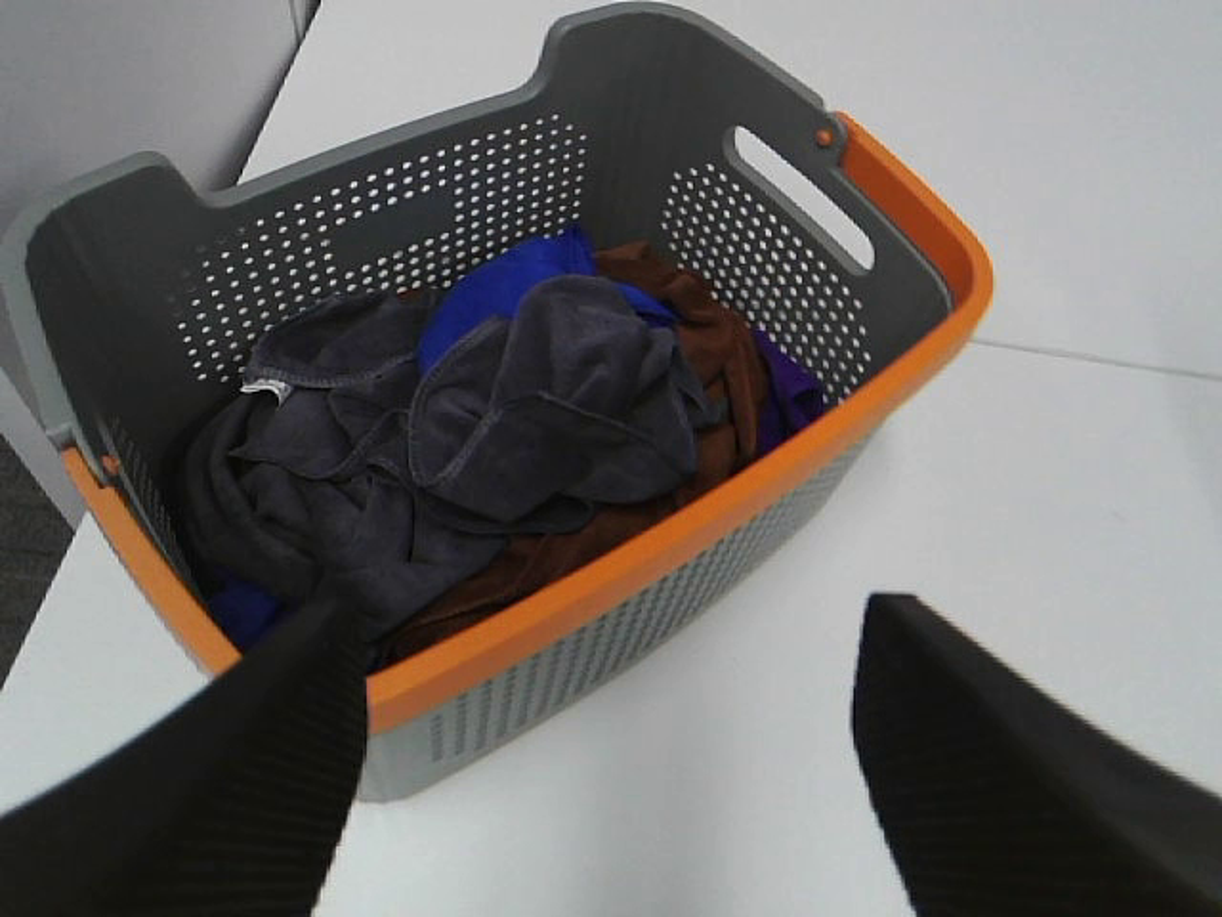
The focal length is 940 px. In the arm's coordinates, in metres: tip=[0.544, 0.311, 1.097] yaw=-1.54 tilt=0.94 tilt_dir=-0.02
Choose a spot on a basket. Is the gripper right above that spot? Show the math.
Basket: pixel (146, 281)
Going straight down, the gripper lands: below the picture
Gap right in the picture ~ -0.189 m
Gap up in the picture ~ 0.249 m
Picture right, in the arm's axes = (cos(yaw), sin(yaw)) = (cos(-1.54), sin(-1.54)) = (0.031, -1.000)
Picture up, in the arm's axes = (-sin(yaw), cos(yaw)) = (1.000, 0.031)
Move = gap right * picture right + gap up * picture up = -0.189 * (0.031, -1.000) + 0.249 * (1.000, 0.031) = (0.243, 0.197) m
Target = tip + move = (0.544, 0.311) + (0.243, 0.197) = (0.787, 0.508) m
Length of the move = sqrt(0.243**2 + 0.197**2) = 0.313 m
Lined up (within 0.02 m)? 0.313 >= 0.02, so no
